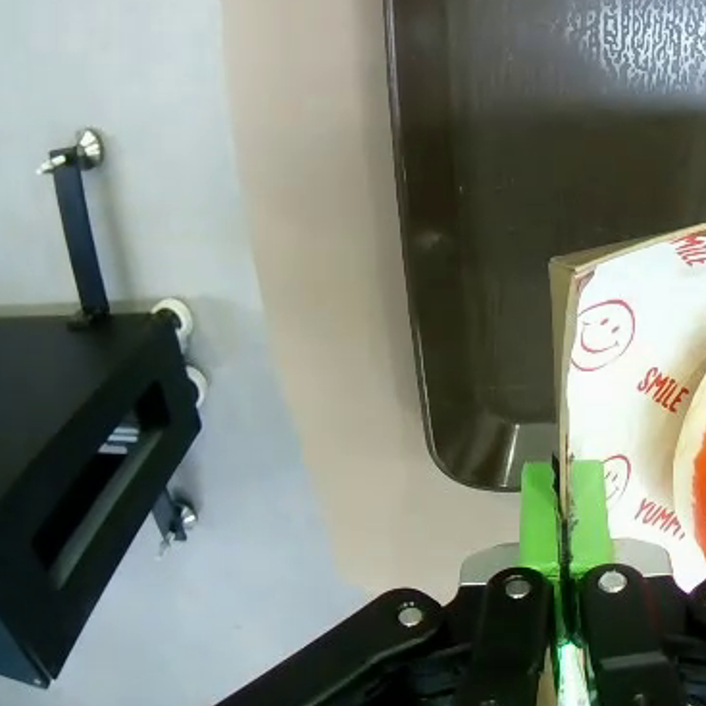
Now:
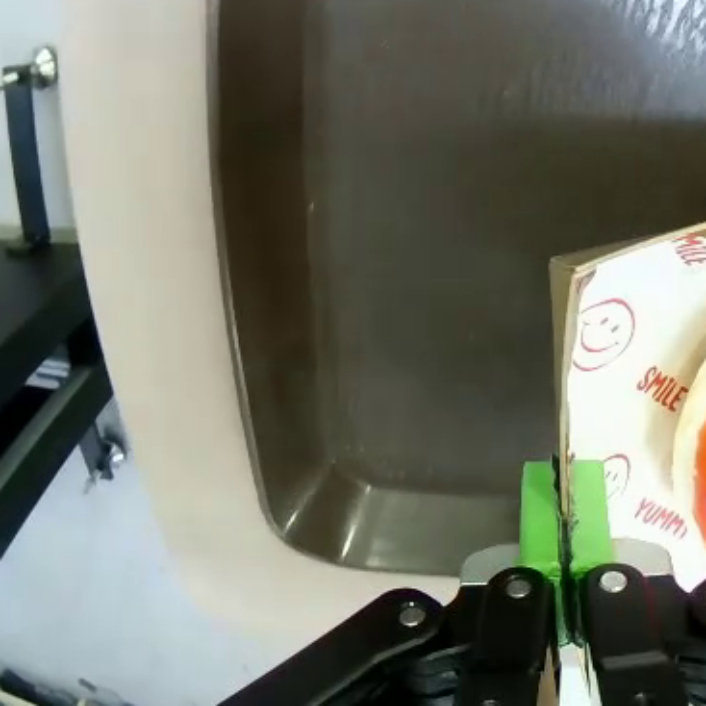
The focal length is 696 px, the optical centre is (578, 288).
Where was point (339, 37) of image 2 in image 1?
[475, 58]
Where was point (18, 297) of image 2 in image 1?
[88, 366]
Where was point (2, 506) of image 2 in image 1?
[90, 566]
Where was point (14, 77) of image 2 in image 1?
[62, 160]
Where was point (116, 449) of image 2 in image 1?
[187, 510]
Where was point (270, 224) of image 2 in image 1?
[431, 203]
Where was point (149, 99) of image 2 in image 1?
[317, 117]
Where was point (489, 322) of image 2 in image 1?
hidden
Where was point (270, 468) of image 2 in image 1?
[433, 409]
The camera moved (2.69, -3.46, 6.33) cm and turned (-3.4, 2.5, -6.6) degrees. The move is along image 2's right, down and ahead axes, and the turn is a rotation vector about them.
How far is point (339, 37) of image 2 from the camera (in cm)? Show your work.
In image 1: (475, 58)
Lens distortion: too large to triangulate
Depth ≈ 17.1 cm
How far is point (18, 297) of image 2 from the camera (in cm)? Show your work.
In image 1: (88, 366)
Lens distortion: too large to triangulate
Depth ≈ 81.6 cm
